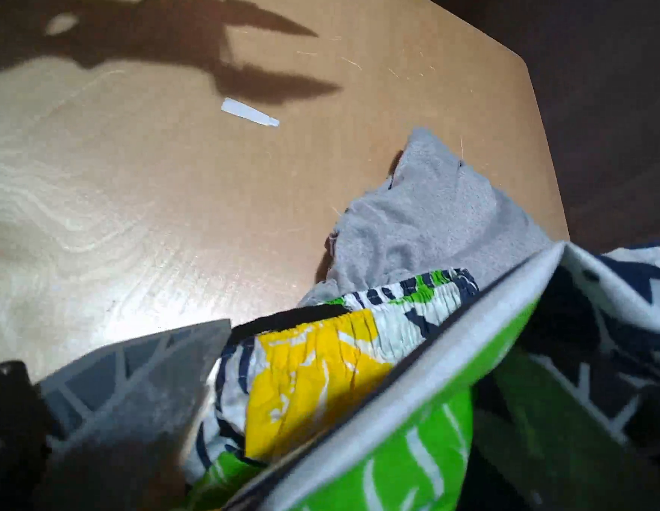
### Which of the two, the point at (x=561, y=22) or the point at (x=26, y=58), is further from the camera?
point at (x=561, y=22)

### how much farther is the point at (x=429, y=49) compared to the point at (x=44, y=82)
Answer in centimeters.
19.8

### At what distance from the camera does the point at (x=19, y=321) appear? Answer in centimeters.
17.2

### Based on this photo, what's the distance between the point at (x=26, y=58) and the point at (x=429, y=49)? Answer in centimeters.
41.3

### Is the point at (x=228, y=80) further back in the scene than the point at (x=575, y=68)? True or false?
false

